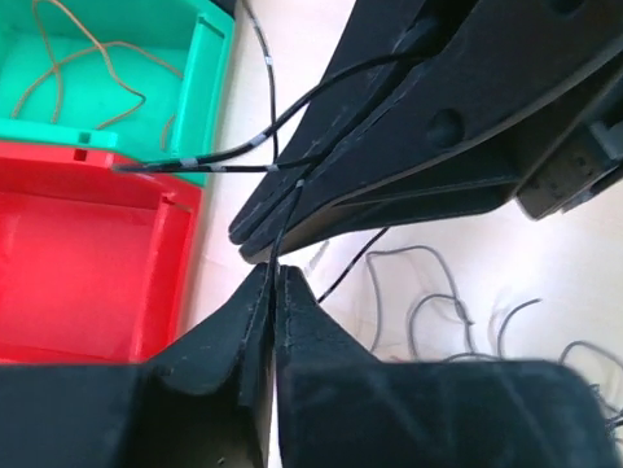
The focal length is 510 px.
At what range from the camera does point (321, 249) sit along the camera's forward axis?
33.1 centimetres

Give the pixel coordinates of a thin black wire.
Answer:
(219,158)

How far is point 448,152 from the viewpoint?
0.10 m

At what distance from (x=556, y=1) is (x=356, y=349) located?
0.194 feet

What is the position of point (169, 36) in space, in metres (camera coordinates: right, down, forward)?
(-0.100, -0.138, 0.346)

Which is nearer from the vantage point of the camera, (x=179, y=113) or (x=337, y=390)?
(x=337, y=390)

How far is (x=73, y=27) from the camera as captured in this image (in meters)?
0.35

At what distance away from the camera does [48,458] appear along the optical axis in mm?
30

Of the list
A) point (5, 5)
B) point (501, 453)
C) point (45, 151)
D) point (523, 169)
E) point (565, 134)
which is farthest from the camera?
point (5, 5)

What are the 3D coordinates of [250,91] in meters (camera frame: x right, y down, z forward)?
(-0.043, -0.101, 0.357)

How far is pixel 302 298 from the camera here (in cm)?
11.2

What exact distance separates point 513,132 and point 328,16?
289 millimetres

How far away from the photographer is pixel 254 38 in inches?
14.42

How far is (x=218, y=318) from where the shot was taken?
101mm

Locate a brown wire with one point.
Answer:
[57,66]

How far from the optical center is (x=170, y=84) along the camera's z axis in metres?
0.35

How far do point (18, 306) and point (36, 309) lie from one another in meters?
0.01

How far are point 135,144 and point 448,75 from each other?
0.732 feet

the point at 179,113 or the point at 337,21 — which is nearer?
the point at 179,113
